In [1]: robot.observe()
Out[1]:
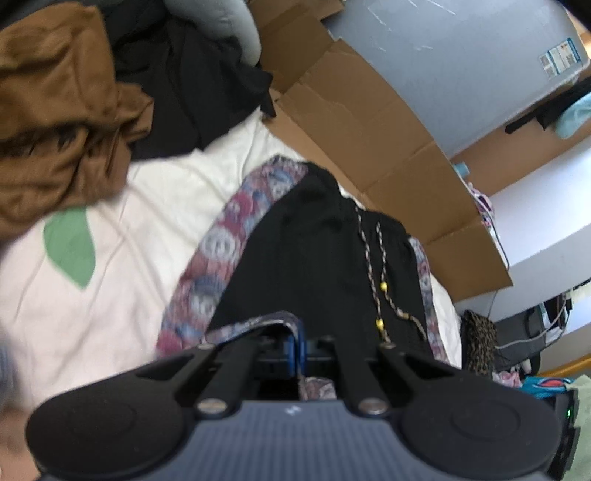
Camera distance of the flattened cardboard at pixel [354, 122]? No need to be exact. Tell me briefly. 53 centimeters, roughly.
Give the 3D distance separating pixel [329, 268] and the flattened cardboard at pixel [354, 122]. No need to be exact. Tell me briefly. Estimated: 37 centimeters.
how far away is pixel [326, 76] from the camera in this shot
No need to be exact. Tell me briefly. The camera is 47 centimeters from pixel [326, 76].
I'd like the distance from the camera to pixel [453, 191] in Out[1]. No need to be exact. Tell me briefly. The camera is 53 centimeters from pixel [453, 191] in Out[1].
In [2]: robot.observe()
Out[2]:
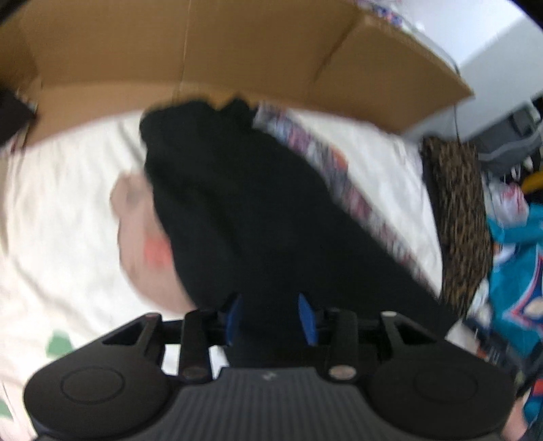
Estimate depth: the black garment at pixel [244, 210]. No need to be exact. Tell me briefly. Maybe 27 centimeters.
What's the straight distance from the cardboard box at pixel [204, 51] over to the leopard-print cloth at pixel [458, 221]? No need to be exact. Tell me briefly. ~48 centimeters
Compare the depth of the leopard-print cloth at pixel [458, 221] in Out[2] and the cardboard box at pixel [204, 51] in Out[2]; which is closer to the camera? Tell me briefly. It looks like the cardboard box is nearer.
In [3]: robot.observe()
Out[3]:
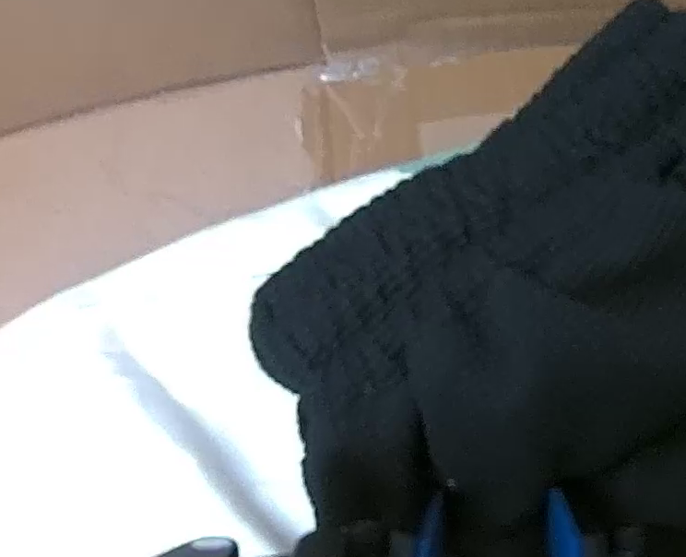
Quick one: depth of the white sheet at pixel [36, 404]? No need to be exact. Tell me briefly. Maybe 20 centimeters.
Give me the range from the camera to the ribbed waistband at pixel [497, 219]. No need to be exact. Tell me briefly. About 13 centimeters from the camera.
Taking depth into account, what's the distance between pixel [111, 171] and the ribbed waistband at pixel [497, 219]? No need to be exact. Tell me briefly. Roughly 17 centimeters in a straight line.
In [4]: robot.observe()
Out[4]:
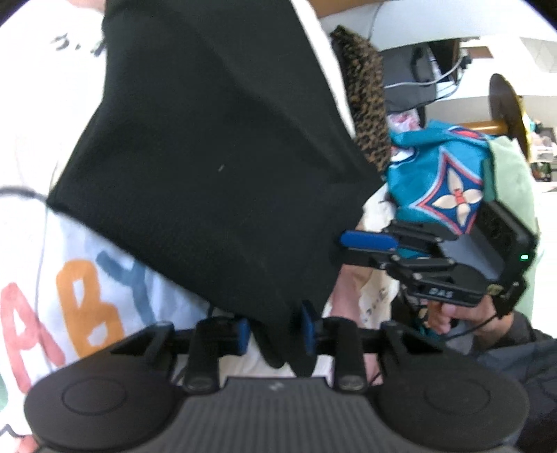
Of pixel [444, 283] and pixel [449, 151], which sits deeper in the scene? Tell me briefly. Pixel [449, 151], it's more distant.
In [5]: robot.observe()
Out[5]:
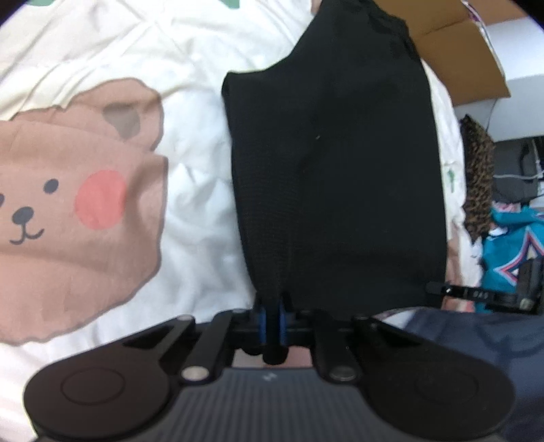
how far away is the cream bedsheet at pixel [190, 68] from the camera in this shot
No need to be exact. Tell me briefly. Close to 17 centimeters.
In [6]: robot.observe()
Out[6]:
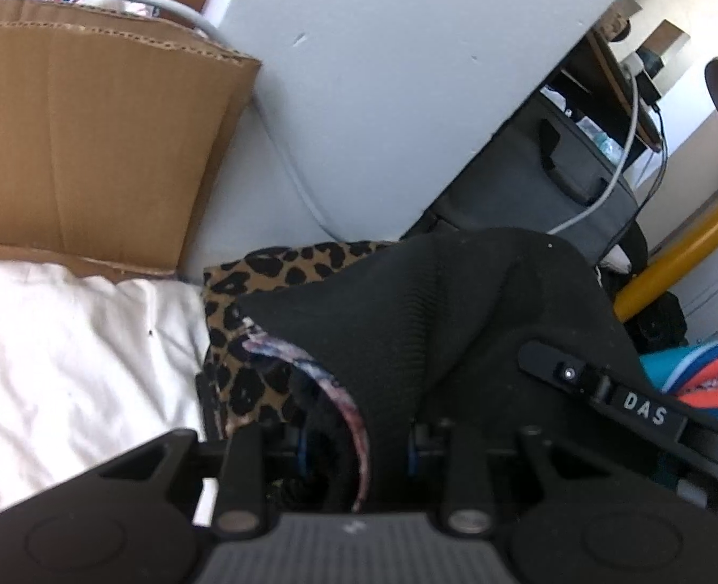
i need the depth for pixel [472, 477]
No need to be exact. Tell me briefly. Close to 7 centimeters.
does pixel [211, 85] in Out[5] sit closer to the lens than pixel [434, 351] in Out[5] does No.
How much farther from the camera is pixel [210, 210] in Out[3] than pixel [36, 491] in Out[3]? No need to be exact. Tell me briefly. 5 centimeters more distance.
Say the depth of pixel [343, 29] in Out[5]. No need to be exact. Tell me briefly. That's 27 centimeters.
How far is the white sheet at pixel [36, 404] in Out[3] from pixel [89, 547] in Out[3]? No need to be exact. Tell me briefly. Close to 5 centimeters.
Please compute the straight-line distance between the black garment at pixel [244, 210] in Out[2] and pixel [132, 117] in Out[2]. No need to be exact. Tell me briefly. 22 centimeters or so.
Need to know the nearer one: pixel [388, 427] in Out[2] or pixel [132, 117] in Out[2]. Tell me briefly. Pixel [388, 427] in Out[2] is closest.
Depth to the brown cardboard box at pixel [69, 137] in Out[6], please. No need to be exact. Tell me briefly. Looks like 18 centimeters.
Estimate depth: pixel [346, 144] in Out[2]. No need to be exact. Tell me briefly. Close to 36 centimeters.
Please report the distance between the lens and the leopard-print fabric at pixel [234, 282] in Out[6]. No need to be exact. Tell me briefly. Roughly 26 centimeters from the viewpoint.
